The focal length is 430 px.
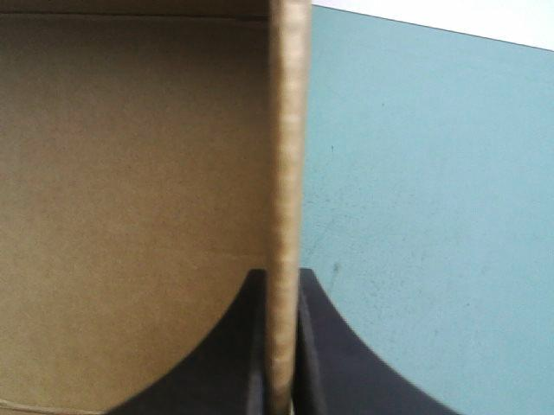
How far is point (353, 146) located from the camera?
1.669 ft

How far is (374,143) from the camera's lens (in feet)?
1.672

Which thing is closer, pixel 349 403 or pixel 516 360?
pixel 349 403

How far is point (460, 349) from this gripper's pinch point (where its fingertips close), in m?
0.360

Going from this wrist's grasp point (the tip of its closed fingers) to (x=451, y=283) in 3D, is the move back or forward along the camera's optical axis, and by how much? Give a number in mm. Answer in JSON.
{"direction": "forward", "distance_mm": 317}

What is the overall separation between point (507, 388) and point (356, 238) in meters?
0.193

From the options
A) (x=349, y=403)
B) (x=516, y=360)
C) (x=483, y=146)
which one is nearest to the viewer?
(x=349, y=403)

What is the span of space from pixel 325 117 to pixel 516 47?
273 millimetres

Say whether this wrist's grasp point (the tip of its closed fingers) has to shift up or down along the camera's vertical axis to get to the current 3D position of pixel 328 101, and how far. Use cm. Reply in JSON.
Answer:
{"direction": "up", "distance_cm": 14.0}

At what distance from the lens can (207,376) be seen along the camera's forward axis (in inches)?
2.74

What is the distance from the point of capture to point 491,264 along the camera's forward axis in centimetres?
44.6

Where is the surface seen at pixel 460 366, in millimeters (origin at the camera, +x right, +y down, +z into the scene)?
(173, 169, 407)

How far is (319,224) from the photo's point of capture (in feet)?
1.541

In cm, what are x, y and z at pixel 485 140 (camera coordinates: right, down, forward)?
(24.6, -5.5, 50.7)

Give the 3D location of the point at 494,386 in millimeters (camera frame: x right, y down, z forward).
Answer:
(202, 184, 398)

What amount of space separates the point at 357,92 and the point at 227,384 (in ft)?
1.672

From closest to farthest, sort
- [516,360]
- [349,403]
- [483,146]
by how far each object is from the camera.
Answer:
[349,403] → [516,360] → [483,146]

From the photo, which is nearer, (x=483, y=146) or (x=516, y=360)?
(x=516, y=360)

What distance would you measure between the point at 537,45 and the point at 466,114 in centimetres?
15.3

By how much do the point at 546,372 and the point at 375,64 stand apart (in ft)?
1.275

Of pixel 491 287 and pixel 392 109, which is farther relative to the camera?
pixel 392 109

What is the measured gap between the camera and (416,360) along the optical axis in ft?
1.346

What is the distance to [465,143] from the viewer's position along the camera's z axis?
1.663 feet

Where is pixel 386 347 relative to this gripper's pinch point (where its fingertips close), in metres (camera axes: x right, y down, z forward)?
(0.105, 0.122, 0.294)

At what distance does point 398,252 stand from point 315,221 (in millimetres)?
93

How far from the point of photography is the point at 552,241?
0.454m

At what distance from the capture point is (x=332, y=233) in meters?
0.465
